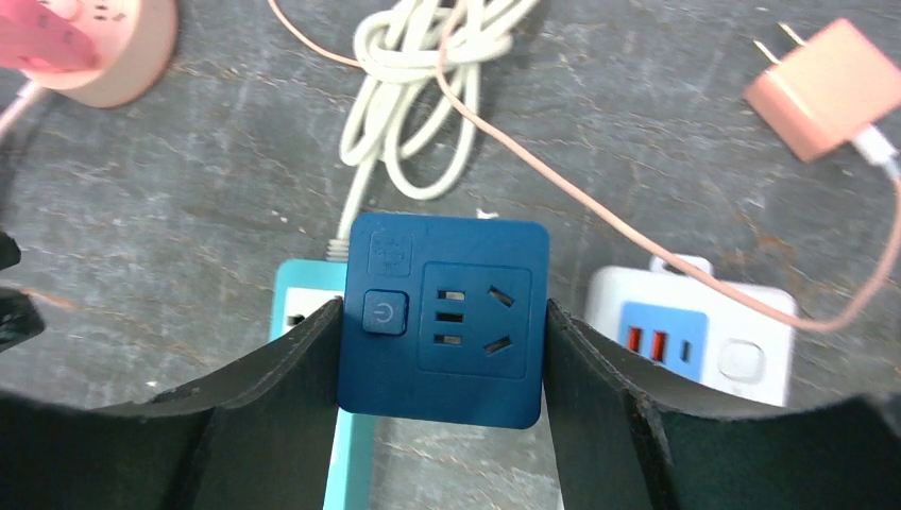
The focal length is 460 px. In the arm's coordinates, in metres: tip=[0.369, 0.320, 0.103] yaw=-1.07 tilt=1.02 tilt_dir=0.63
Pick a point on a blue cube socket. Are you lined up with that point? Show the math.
Blue cube socket: pixel (445, 291)
Going straight down, the gripper lands at: (443, 308)
Error right in the picture: about 0.006 m
Error up in the picture: about 0.004 m
Picture right, in the arm's axes = (cos(yaw), sin(yaw)) = (cos(-1.07), sin(-1.07)) = (0.480, -0.877)
Picture up, in the arm's axes = (-sin(yaw), cos(yaw)) = (0.877, 0.480)
Move = error right * picture right + error up * picture up = 0.006 * (0.480, -0.877) + 0.004 * (0.877, 0.480) = (0.006, -0.003) m
Target = tip + move = (0.369, 0.320) + (0.006, -0.003) = (0.375, 0.317) m
Distance to move = sqrt(0.006^2 + (-0.003)^2) = 0.007 m
Lined up (within 0.02 m)? 0.007 < 0.02, so yes
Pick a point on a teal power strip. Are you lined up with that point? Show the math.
Teal power strip: pixel (310, 276)
Going straight down, the gripper lands at: (443, 308)
Error right in the picture: about -0.081 m
Error up in the picture: about 0.016 m
Picture right, in the arm's axes = (cos(yaw), sin(yaw)) = (cos(-1.07), sin(-1.07)) = (0.480, -0.877)
Picture up, in the arm's axes = (-sin(yaw), cos(yaw)) = (0.877, 0.480)
Move = error right * picture right + error up * picture up = -0.081 * (0.480, -0.877) + 0.016 * (0.877, 0.480) = (-0.025, 0.079) m
Target = tip + move = (0.369, 0.320) + (-0.025, 0.079) = (0.344, 0.399) m
Distance to move = sqrt((-0.025)^2 + 0.079^2) = 0.083 m
Lined up (within 0.02 m)? 0.083 >= 0.02, so no
